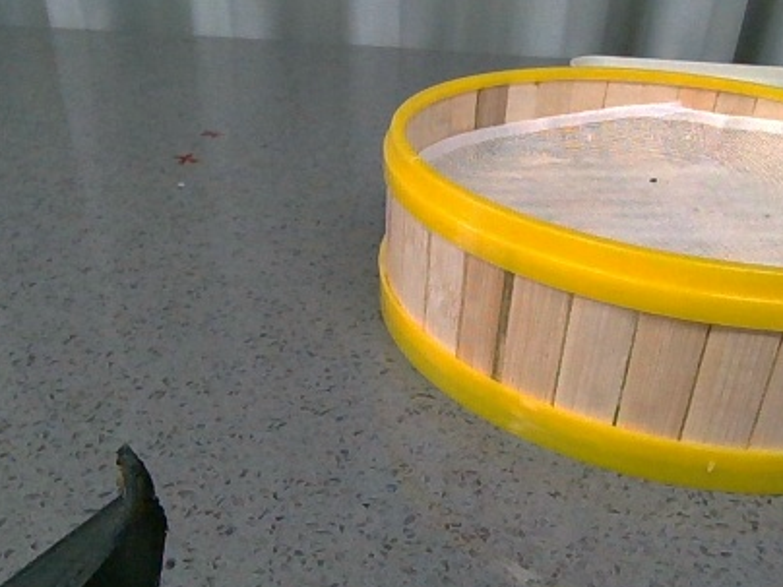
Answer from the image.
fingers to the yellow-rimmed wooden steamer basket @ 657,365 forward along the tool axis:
94 mm
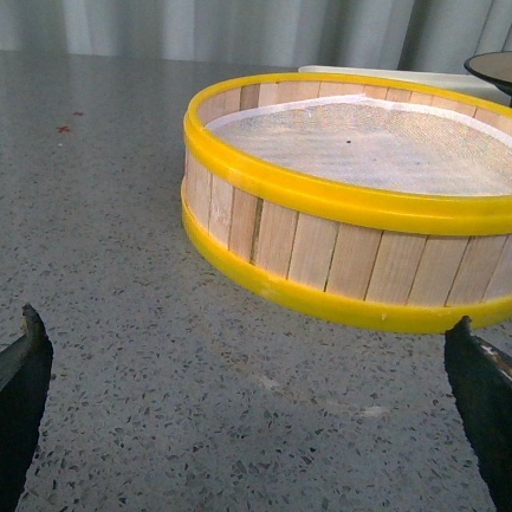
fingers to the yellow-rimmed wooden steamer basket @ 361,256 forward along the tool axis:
93 mm
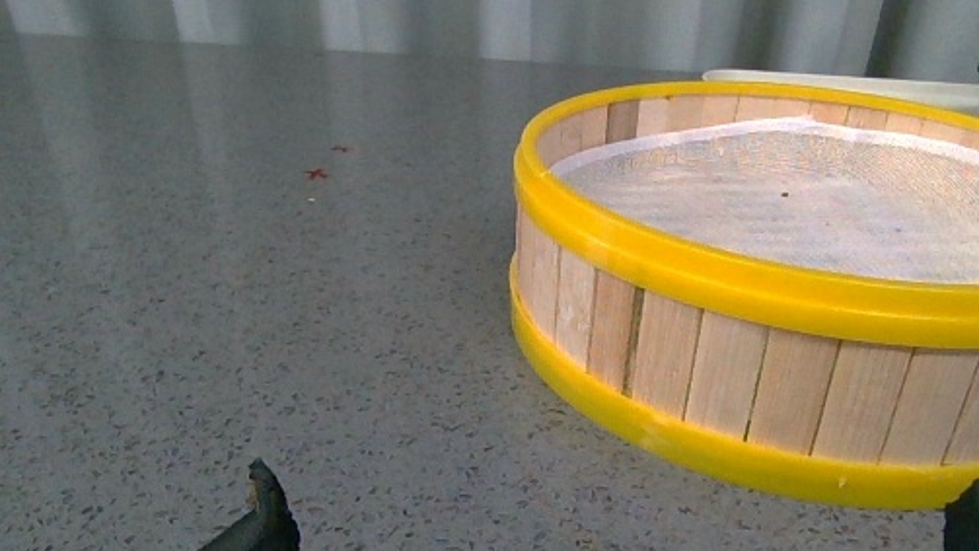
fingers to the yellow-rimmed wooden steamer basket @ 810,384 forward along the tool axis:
93 mm
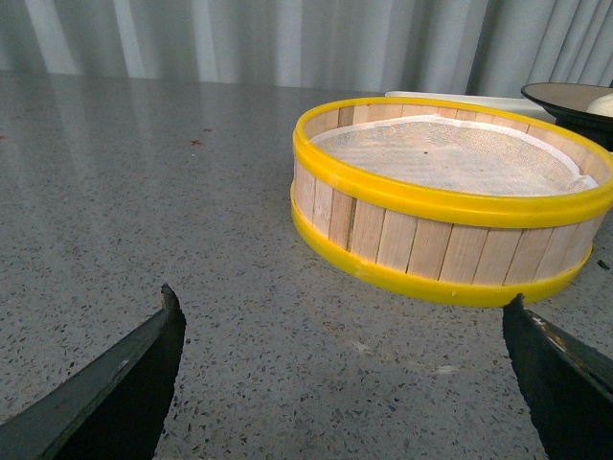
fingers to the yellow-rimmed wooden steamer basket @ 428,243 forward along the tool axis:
95 mm
